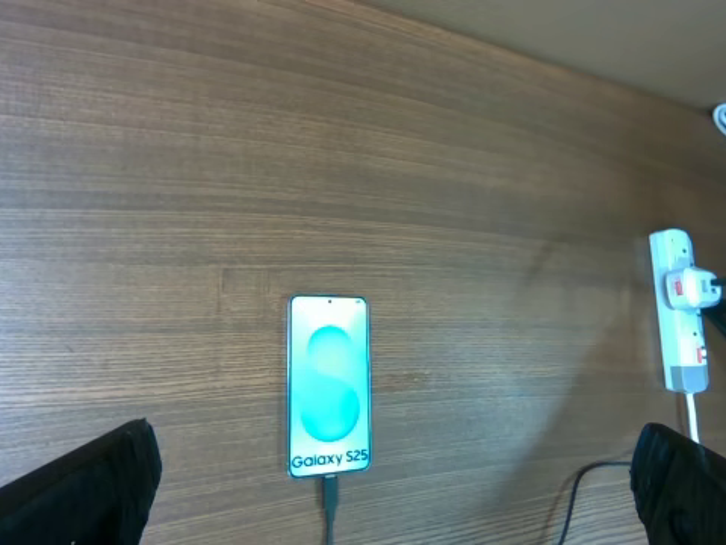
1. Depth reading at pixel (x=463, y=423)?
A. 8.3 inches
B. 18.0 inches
B.
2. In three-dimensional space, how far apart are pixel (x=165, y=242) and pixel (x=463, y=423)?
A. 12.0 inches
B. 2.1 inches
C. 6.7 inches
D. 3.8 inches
A.
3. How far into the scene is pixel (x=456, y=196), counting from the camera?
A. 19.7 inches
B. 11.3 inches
A.
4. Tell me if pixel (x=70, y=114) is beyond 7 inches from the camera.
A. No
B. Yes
B.
